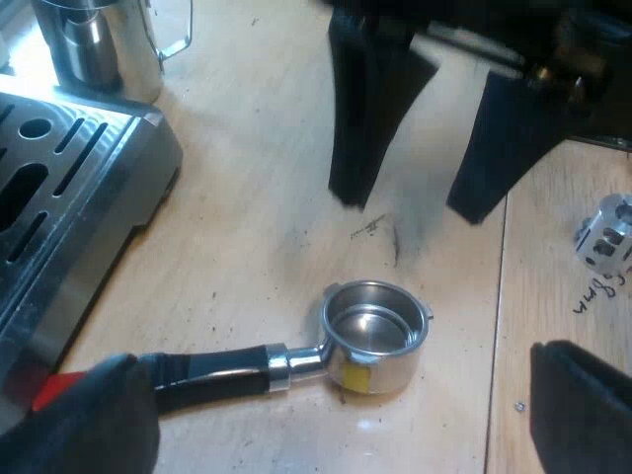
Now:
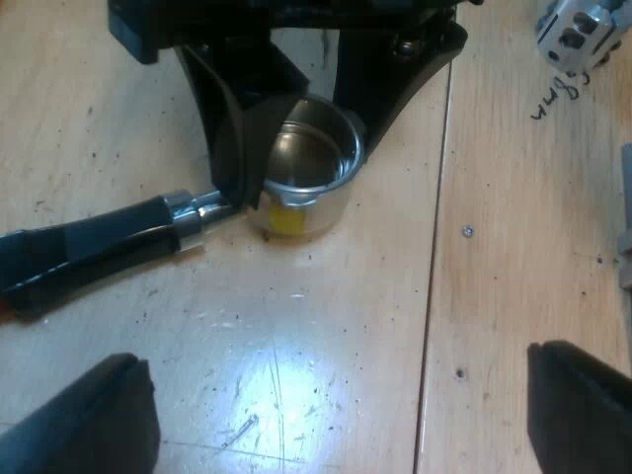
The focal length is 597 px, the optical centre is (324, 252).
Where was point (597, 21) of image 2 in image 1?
[623, 235]
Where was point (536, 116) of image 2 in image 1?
[578, 310]
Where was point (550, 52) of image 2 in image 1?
[587, 258]
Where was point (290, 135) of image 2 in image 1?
[367, 318]
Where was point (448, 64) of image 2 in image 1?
[499, 267]
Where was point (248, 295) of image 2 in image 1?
[327, 451]
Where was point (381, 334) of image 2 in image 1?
out of view
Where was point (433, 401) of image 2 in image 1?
out of view
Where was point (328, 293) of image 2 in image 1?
[395, 454]
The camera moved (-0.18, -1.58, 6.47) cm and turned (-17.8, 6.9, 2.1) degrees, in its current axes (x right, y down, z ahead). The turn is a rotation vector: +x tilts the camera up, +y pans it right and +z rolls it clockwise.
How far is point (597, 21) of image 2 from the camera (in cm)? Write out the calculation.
Same point in image 1: (623, 235)
Lens distortion: small
Without the rotation = (623, 235) rotated by (17.8, -6.9, -2.1) degrees = (548, 37)
Shift in x = 548 - 597 = -49 px
Pixels from centre = 548 - 324 = 224 px
Depth = (focal length × move right - pixels from centre × move ahead) / shift = (597 × (-0.18) - 224 × 6.47) / (-49) = (-107.46 - 1449.28) / (-49) = -1556.74 / (-49) = 31.8 cm
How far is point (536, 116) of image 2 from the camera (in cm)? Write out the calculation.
Same point in image 1: (578, 310)
Lens distortion: small
Without the rotation = (578, 310) rotated by (17.8, -6.9, -2.1) degrees = (499, 116)
Shift in x = 499 - 536 = -37 px
Pixels from centre = 499 - 324 = 175 px
Depth = (focal length × move right - pixels from centre × move ahead) / shift = (597 × (-0.18) - 175 × 6.47) / (-37) = (-107.46 - 1132.25) / (-37) = -1239.71 / (-37) = 33.5 cm
